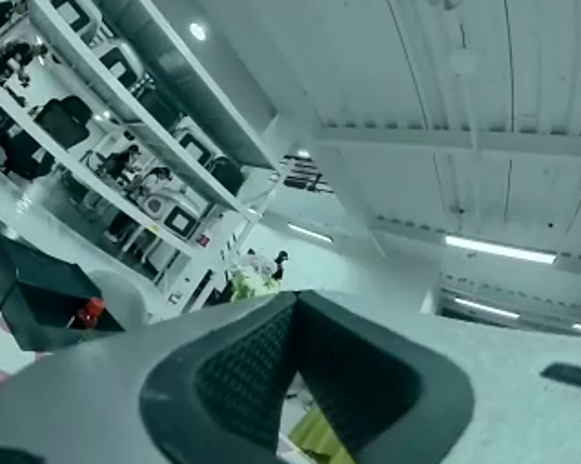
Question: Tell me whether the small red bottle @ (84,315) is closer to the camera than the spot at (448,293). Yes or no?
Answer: Yes

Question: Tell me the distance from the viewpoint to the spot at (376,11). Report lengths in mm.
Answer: Depth: 1446 millimetres.

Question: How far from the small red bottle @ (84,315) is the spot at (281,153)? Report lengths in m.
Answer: They're about 2.419 metres apart.

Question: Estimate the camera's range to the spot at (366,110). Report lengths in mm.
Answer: It's 2405 millimetres away.

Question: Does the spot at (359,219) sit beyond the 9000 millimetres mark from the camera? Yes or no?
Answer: No

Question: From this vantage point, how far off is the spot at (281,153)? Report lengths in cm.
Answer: It's 267.0 centimetres away.

